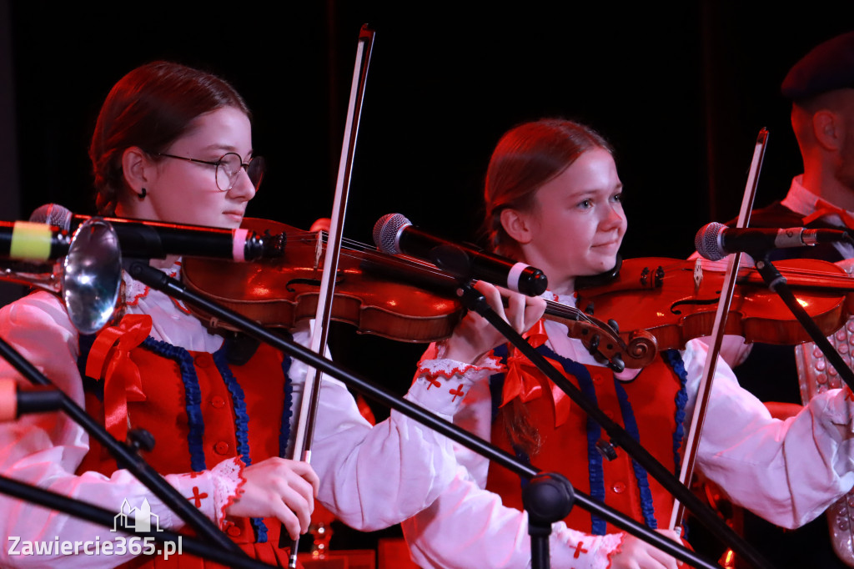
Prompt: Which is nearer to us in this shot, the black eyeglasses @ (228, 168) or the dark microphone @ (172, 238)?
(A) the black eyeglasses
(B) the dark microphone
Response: B

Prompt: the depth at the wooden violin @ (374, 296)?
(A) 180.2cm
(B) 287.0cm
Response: A

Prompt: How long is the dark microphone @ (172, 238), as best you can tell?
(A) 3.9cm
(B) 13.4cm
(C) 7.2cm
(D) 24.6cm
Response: D

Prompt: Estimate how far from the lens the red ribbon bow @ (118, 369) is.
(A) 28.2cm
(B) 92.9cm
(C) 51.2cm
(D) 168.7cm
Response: D

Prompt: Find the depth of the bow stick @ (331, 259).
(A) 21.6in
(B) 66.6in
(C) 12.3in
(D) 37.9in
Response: B

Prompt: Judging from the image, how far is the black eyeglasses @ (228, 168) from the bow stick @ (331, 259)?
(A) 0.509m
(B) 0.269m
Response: B

